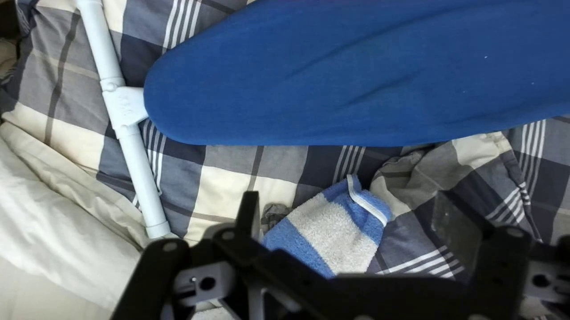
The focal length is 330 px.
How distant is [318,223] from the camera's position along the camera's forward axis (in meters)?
0.457

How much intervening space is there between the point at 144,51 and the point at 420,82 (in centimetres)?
40.2

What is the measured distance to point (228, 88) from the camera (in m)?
0.442

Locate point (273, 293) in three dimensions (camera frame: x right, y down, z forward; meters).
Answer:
(-0.004, 0.035, 0.087)

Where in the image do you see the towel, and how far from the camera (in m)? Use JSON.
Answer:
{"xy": [334, 226], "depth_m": 0.450}

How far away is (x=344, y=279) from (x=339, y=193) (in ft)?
1.290

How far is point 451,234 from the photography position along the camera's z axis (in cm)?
14.4

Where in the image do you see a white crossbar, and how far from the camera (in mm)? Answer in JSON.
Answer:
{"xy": [138, 165], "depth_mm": 472}

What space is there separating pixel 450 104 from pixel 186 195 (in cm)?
41.7

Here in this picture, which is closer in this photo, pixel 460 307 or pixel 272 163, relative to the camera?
pixel 460 307

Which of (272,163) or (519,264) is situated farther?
(272,163)

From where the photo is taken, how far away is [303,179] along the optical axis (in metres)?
0.503

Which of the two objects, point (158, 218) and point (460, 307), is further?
point (158, 218)

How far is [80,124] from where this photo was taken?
463 mm

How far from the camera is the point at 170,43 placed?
0.463 metres

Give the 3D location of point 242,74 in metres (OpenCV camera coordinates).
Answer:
(-0.062, -0.119, 0.442)

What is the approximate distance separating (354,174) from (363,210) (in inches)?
3.06

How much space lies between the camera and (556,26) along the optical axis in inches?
19.38

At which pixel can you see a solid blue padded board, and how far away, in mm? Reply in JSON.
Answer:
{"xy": [356, 75], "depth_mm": 463}

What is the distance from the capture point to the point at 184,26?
1.511ft
